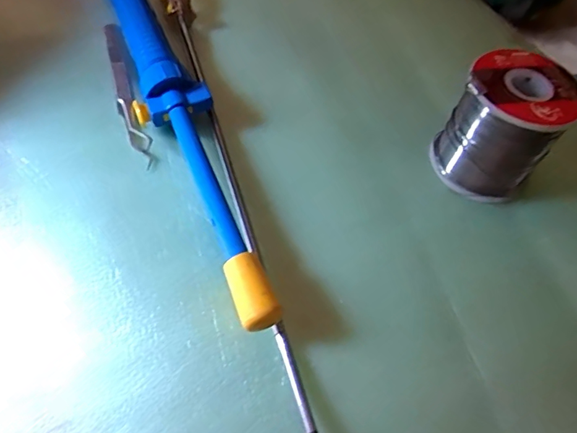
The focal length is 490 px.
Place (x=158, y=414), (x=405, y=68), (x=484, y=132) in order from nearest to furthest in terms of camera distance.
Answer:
(x=158, y=414) < (x=484, y=132) < (x=405, y=68)

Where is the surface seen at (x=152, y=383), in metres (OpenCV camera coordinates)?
(-0.065, 0.080, 0.232)

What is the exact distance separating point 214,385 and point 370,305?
9.0 centimetres

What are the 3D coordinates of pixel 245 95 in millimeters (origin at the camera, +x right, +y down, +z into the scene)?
(-30, -83, 336)

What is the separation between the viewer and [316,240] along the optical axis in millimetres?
276

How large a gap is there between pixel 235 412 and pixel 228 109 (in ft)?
0.609

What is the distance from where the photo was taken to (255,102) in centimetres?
33.3

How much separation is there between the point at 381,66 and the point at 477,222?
14.7 centimetres

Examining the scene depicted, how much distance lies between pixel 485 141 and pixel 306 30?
0.578 feet

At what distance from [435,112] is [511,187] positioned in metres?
0.075

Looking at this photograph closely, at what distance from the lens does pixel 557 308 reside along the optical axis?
279mm

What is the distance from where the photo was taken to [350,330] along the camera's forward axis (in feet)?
0.821

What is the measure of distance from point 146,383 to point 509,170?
22.8cm

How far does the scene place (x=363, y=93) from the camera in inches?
14.05

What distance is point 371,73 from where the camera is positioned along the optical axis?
0.368 metres

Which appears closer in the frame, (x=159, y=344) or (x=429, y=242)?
(x=159, y=344)

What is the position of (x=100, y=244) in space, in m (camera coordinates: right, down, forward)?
(-0.099, 0.014, 0.255)

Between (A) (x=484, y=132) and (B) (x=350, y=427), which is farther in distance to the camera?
(A) (x=484, y=132)

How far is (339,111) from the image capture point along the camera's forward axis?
347mm

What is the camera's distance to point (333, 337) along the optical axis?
247 mm

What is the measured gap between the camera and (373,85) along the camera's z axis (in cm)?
36.3

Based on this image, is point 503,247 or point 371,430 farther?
point 503,247

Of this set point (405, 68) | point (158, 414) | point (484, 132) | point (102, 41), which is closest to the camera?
point (158, 414)
